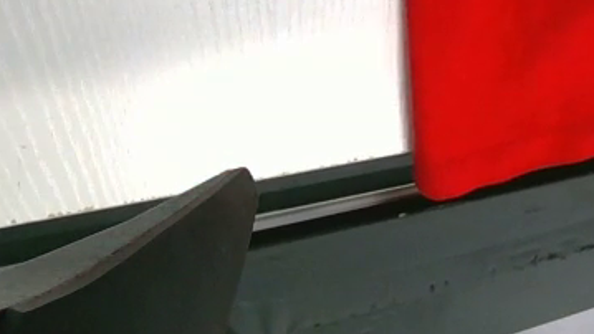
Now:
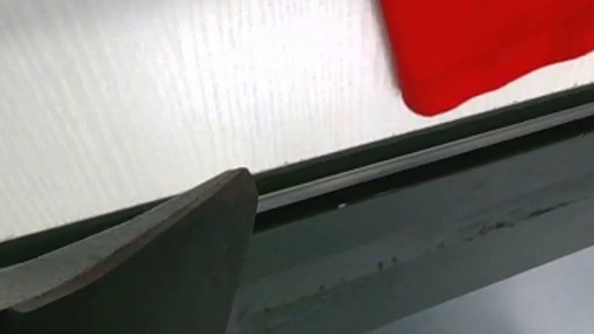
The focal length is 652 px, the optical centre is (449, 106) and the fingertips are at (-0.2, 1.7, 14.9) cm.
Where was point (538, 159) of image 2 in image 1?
[591, 186]
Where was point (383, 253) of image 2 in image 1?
[436, 274]
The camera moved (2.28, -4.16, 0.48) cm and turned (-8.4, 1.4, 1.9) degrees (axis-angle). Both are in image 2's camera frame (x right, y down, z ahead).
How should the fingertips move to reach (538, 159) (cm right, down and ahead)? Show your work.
In image 1: (591, 186)
Lens distortion: small
With the camera's turn undone = (591, 186) rotated by (8.4, -1.4, -1.9) degrees = (574, 85)
Parallax in y = 85 − 159 = -74 px
Pixels from centre = 85 − 106 = -21 px
Depth = (focal length × move down − pixels from centre × move ahead) / parallax = (652 × (-4.16) − (-21) × 0.48) / (-74) = (-2712.32 − (-10.08)) / (-74) = -2702.24 / (-74) = 36.5 cm
Right of the camera = (x − centre x) × depth / focal length = (538 − 449) × 36.5 / 652 = 5.0 cm
Down from the camera = (y − centre y) × depth / focal length = (159 − 106) × 36.5 / 652 = 3.0 cm
From the fingertips = (right, down, depth) − fingertips = (5.0, 3.0, 36.5) − (-0.2, 1.7, 14.9) = (5.2, 1.3, 21.6) cm
Between the fingers? no
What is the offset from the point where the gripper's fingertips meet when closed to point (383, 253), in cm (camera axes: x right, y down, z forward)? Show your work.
In image 1: (436, 274)
Lens distortion: small
With the camera's turn undone = (436, 274) rotated by (8.4, -1.4, -1.9) degrees = (424, 176)
Parallax in y = 176 − 253 = -77 px
Pixels from centre = 176 − 106 = 70 px
Depth = (focal length × move down − pixels from centre × move ahead) / parallax = (652 × (-4.16) − 70 × 0.48) / (-77) = (-2712.32 − 33.6) / (-77) = -2745.92 / (-77) = 35.7 cm
Right of the camera = (x − centre x) × depth / focal length = (383 − 449) × 35.7 / 652 = -3.6 cm
Down from the camera = (y − centre y) × depth / focal length = (253 − 106) × 35.7 / 652 = 8.0 cm
From the fingertips = (right, down, depth) − fingertips = (-3.6, 8.0, 35.7) − (-0.2, 1.7, 14.9) = (-3.4, 6.3, 20.8) cm
Between the fingers? no
